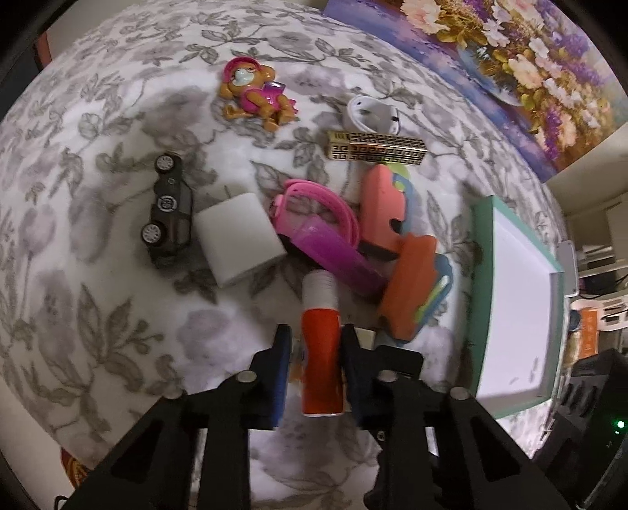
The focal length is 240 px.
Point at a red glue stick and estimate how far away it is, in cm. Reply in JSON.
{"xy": [324, 399], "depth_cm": 9.7}
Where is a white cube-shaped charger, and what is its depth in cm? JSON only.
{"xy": [236, 234], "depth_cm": 12.3}
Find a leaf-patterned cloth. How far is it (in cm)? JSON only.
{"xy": [175, 337], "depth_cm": 12.7}
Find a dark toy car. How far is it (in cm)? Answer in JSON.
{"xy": [167, 232], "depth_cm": 11.0}
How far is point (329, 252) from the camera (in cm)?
12.8
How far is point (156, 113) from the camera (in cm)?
14.2
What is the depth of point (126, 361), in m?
0.114
